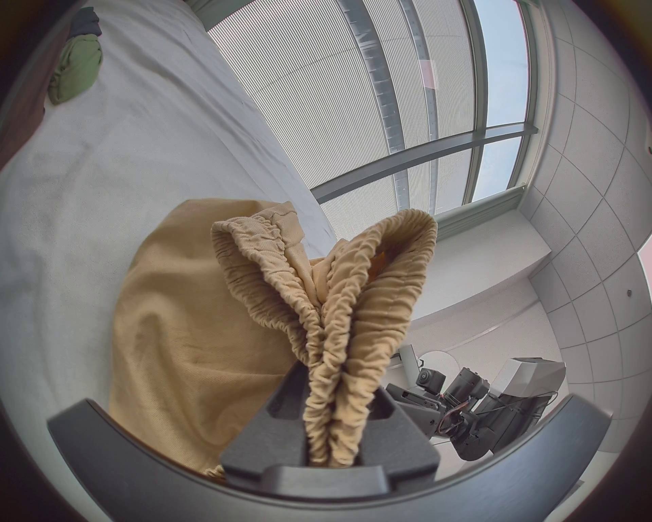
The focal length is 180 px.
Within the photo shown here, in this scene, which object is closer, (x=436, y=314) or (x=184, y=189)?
(x=184, y=189)

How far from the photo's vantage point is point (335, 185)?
134.8 centimetres

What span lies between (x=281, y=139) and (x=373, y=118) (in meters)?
0.660

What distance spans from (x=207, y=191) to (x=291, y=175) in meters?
0.694

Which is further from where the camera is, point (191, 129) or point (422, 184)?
point (422, 184)

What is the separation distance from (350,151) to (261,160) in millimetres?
905

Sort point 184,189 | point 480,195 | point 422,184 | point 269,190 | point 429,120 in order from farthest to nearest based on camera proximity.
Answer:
point 480,195 > point 422,184 > point 429,120 > point 269,190 > point 184,189

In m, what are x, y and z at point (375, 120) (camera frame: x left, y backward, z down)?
(-0.350, -1.014, -0.996)

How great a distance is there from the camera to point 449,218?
164.3cm

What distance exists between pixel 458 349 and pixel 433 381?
2.609 meters

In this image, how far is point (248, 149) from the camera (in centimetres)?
46.1

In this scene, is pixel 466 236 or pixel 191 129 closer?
pixel 191 129

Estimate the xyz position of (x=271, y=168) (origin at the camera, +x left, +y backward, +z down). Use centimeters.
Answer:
(21.0, -61.7, -35.9)

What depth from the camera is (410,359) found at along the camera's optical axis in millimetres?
1871

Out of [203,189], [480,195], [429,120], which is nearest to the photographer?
[203,189]

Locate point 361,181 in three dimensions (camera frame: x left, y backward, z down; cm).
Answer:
(-27.7, -128.8, -62.6)

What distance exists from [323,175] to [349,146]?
0.305 metres

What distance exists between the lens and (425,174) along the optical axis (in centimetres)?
135.8

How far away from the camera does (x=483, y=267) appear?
159.7cm

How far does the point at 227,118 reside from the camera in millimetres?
384

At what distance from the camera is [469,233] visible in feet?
5.947

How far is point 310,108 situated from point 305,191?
0.548m

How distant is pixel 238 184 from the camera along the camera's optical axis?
36.5cm
